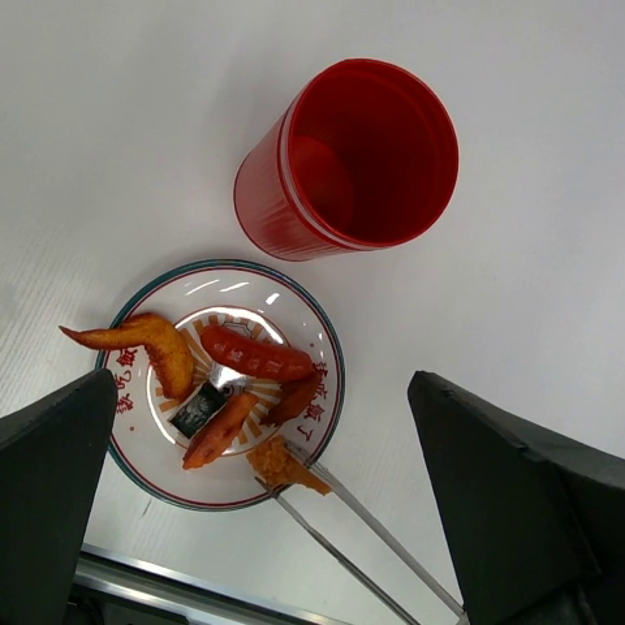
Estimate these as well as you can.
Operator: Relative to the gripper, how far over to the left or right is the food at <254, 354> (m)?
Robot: Left: 0.013 m.
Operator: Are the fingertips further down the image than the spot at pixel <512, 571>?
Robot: No.
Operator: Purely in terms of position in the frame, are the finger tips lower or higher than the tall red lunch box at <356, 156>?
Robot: Lower.
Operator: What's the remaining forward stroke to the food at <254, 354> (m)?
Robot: 0.153 m.
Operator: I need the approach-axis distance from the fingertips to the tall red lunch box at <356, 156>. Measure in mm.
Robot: 275 mm.
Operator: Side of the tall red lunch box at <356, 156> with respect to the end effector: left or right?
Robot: Right.
